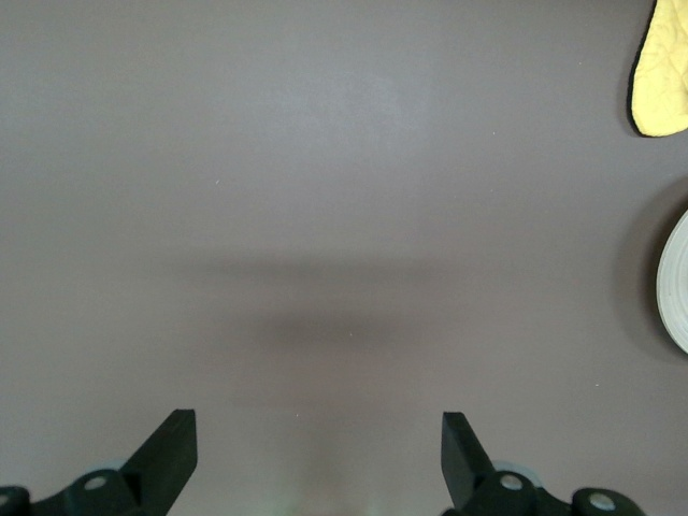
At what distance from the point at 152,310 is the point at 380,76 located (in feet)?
1.458

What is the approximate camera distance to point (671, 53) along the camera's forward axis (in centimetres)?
52.5

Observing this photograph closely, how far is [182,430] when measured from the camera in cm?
13.6

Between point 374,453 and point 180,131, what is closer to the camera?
point 180,131

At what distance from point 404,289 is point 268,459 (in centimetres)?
34.2

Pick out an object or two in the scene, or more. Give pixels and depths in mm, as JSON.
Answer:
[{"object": "mitt", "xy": [661, 65], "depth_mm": 525}]

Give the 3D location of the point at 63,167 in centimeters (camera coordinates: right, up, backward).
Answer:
(-37.3, 12.6, -54.3)

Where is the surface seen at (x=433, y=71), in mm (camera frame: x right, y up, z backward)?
(111, 245, -530)

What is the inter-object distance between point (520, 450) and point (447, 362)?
198mm

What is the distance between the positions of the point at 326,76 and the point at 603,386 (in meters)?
0.608

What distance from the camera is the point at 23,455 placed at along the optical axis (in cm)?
63.2

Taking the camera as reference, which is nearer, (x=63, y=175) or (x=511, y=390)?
(x=63, y=175)

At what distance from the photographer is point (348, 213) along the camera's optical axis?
564mm

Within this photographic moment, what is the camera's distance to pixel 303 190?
21.90 inches

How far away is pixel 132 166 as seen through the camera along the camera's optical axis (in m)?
0.546

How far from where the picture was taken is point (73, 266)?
1.876 feet

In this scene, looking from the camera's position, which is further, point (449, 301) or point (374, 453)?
point (374, 453)

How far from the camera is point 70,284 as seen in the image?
22.73 inches
